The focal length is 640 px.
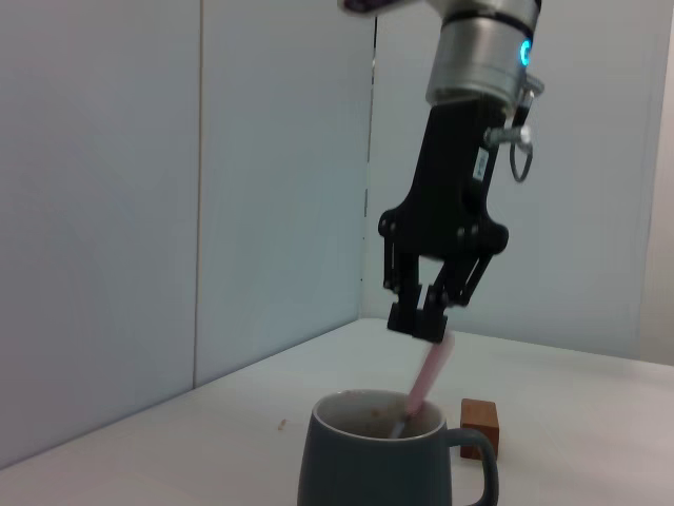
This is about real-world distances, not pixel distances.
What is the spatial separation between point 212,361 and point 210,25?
0.339 meters

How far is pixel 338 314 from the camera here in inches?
37.34

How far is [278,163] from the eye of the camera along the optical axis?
0.758 meters

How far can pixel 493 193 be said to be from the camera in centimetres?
92.5

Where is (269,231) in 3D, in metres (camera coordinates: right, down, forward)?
(-0.072, -0.029, 0.753)

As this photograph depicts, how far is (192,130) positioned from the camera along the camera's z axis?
0.616 metres

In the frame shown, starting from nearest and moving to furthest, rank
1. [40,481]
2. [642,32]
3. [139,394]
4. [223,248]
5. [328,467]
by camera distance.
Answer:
[328,467]
[40,481]
[139,394]
[223,248]
[642,32]

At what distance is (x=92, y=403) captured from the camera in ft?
1.769

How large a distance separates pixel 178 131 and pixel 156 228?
0.093 meters

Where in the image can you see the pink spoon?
[427,377]

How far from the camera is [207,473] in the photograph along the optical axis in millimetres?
482

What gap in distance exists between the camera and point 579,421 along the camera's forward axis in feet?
2.033

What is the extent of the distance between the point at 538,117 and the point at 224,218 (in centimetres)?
47.8

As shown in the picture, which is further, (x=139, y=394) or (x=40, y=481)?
(x=139, y=394)

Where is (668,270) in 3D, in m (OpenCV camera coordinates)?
(0.760, 0.033, 1.457)

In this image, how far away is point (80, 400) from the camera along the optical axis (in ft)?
1.734

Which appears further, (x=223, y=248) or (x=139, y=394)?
(x=223, y=248)

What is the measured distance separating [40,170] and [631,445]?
0.538 m
